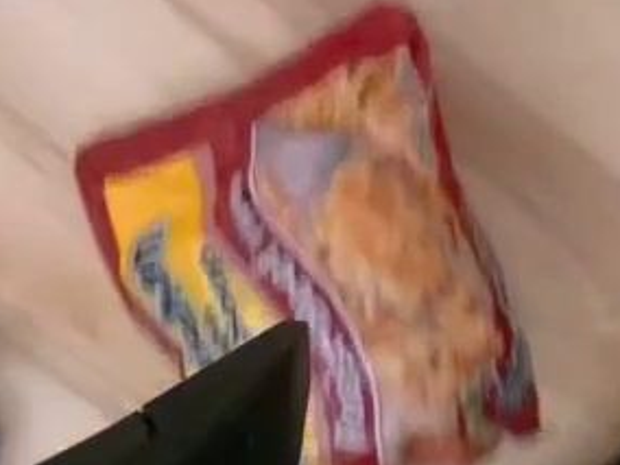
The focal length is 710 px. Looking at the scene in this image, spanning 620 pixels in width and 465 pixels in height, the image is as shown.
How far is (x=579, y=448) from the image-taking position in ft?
0.77

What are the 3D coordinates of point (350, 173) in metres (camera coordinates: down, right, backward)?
(-0.015, 0.011, -0.184)

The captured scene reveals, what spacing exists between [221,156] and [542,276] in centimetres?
10.7

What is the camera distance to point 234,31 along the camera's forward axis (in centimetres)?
22.1

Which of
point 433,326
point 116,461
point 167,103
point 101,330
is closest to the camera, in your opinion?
point 116,461

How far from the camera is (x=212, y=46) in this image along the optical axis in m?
0.22

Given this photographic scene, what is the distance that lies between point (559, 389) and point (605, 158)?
8.0 centimetres

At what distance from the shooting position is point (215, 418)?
0.246 ft

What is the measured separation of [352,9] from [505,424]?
0.13 metres

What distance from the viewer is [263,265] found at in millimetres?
195

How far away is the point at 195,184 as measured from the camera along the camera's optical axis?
0.667ft

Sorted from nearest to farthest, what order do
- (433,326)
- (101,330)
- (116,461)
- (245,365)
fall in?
(116,461) → (245,365) → (433,326) → (101,330)

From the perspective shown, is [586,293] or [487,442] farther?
[586,293]

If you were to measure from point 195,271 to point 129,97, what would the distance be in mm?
65

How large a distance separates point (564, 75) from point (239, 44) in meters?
0.10

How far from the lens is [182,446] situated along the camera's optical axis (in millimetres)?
69

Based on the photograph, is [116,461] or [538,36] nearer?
[116,461]

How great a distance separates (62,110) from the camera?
0.24m

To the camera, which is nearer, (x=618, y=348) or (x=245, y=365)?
(x=245, y=365)

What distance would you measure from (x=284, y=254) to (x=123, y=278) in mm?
56

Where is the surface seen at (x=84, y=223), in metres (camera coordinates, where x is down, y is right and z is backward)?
(-0.003, -0.073, -0.248)

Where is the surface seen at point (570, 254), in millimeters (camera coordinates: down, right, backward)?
(7, 83, -217)

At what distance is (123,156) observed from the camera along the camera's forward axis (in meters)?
0.22
